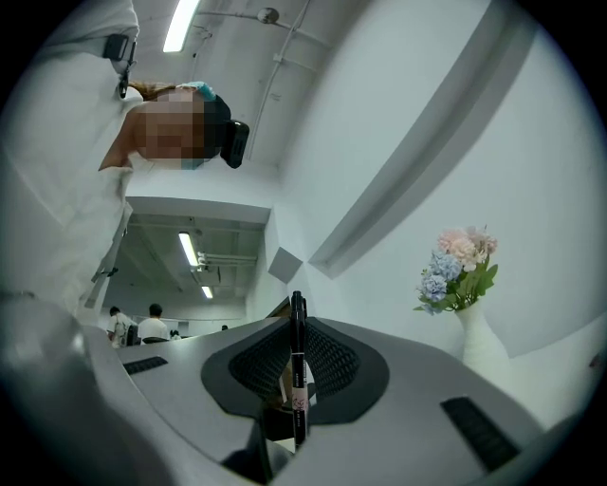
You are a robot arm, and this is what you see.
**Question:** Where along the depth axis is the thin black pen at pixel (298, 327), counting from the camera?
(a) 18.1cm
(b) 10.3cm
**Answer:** b

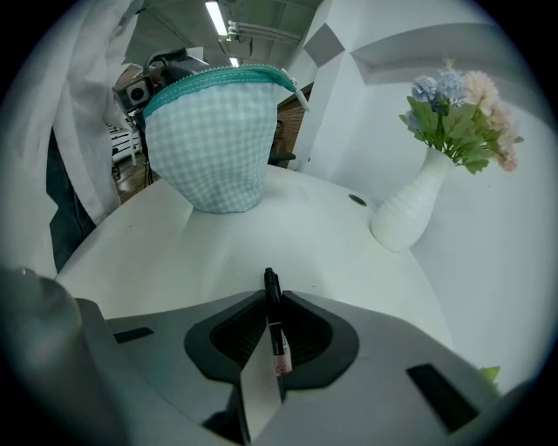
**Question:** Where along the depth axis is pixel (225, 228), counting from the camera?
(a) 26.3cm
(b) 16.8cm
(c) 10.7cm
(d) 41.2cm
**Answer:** b

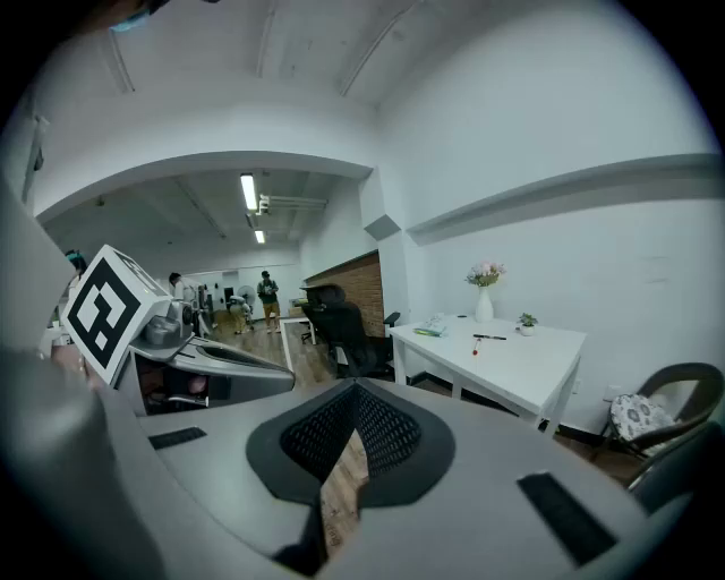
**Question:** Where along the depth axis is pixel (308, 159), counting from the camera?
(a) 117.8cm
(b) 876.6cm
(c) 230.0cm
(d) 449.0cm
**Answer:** a

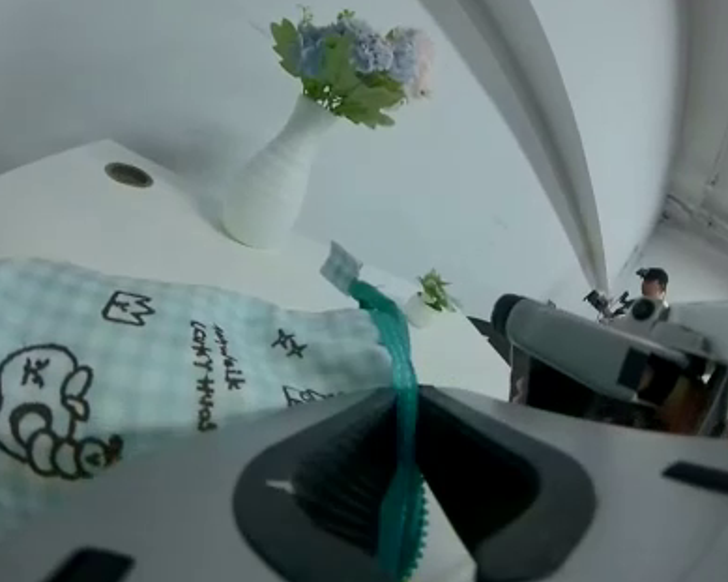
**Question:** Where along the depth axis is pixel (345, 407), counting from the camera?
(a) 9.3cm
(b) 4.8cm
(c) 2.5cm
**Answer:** a

